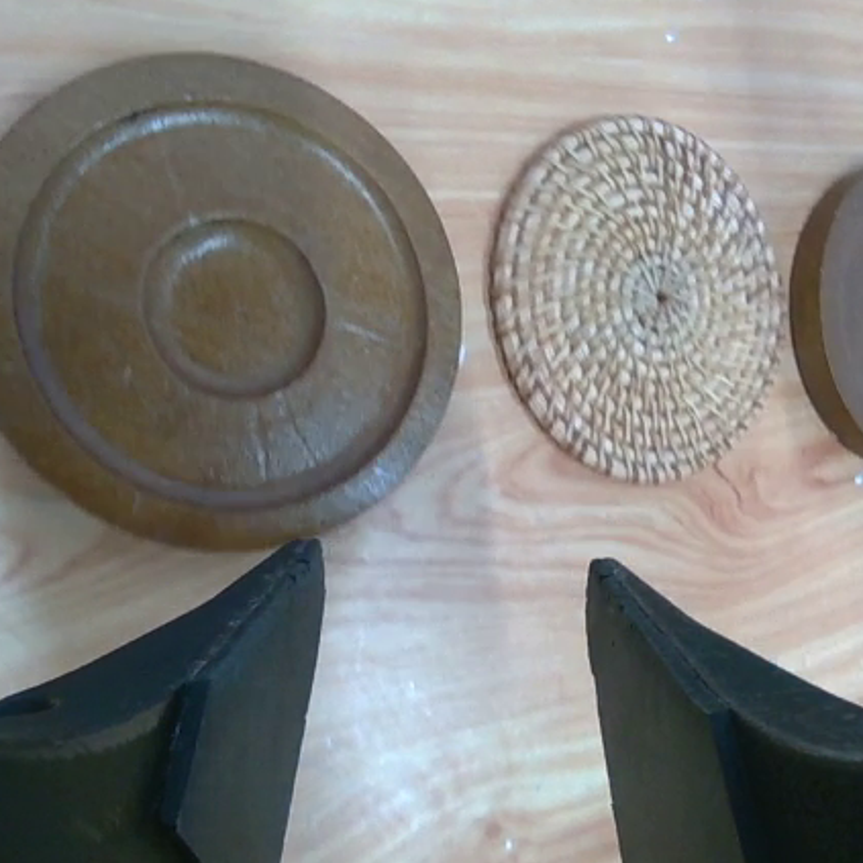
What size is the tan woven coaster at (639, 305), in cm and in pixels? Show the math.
True size ≈ 10.5 cm
Edges: (579, 129), (692, 470)
Apparent size = √((692 − 579)² + (470 − 129)²) = 359 px
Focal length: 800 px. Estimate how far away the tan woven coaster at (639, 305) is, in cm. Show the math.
Depth = focal length × true size ÷ apparent size = 800 × 10.5 ÷ 359 = 23.4 cm
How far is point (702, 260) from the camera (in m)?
0.244
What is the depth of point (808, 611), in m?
0.273
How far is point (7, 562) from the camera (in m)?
0.165
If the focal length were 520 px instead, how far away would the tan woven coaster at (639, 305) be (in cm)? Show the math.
Depth = focal length × true size ÷ apparent size = 520 × 10.5 ÷ 359 = 15.2 cm
